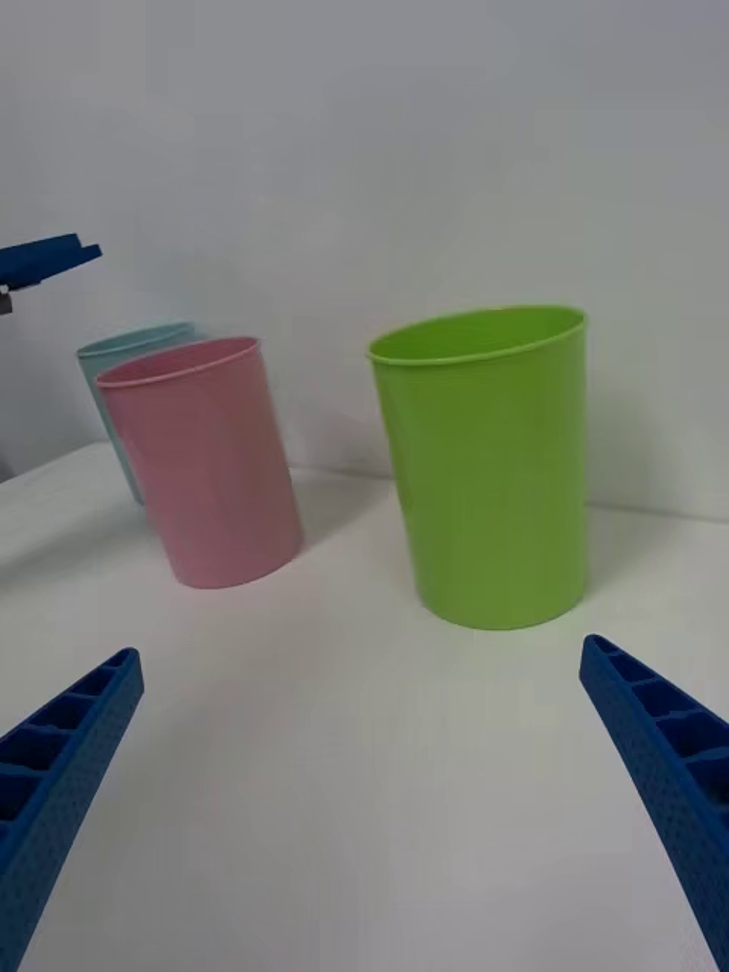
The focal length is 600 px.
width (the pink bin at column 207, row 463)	14.0 cm
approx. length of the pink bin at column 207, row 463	26.2 cm
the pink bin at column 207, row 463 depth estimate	53.8 cm
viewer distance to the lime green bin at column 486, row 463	38.8 cm
